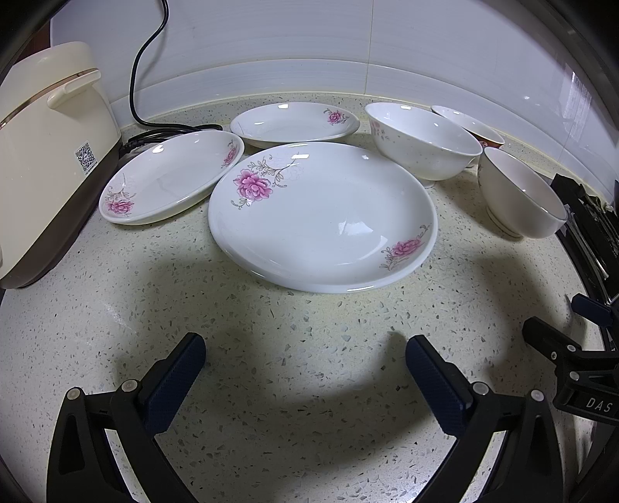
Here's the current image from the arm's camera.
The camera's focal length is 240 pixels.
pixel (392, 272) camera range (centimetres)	11.2
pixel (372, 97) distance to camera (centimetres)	27.4
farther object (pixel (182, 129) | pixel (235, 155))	pixel (182, 129)
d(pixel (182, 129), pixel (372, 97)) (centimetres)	27.5
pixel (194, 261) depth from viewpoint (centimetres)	14.3
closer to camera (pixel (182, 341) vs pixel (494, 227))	pixel (182, 341)
